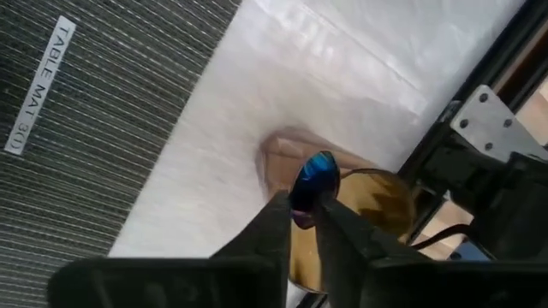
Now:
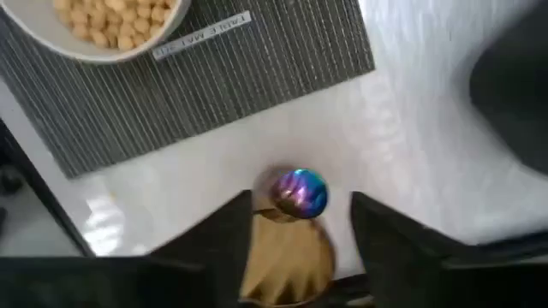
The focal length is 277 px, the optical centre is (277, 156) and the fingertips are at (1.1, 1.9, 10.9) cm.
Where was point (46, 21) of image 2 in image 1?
out of view
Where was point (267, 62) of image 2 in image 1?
[139, 58]
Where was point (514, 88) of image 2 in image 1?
out of view
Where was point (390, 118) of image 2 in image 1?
[306, 21]
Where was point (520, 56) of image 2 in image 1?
out of view
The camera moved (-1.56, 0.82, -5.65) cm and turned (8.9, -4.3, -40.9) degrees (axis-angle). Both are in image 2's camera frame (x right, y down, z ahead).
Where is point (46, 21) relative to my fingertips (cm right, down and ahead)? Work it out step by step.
Same point in image 1: out of view, so can't triangulate
Depth by eye ≈ 22.2 cm
Right of the camera ≈ -18.8 cm
Down from the camera ≈ -11.0 cm
Offset = (right, down, depth) - fingertips = (-18.8, -11.0, 22.2) - (1.1, 1.9, 10.9) = (-19.9, -12.9, 11.3) cm
Between the fingers? no
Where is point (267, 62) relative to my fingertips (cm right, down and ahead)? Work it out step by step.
Same point in image 1: (139, 58)
Lens distortion: small
Without the rotation = (139, 58) rotated by (-8.9, 4.3, 40.9) degrees = (244, 50)
Disparity in x = 244 - 267 = -23 px
Pixels from centre = 244 - 277 = -33 px
Depth = (focal length · move right - pixels from centre · move ahead) / disparity = (277 · (-1.56) - (-33) · (-5.65)) / (-23) = (-432.12 - 186.45) / (-23) = -618.57 / (-23) = 26.9 cm
Right of the camera = (x - centre x) · depth / focal length = (267 - 277) · 26.9 / 277 = -1.0 cm
Down from the camera = (y - centre y) · depth / focal length = (62 - 156) · 26.9 / 277 = -9.1 cm
Offset = (right, down, depth) - fingertips = (-1.0, -9.1, 26.9) - (1.1, 1.9, 10.9) = (-2.1, -11.0, 16.0) cm
Between the fingers? no
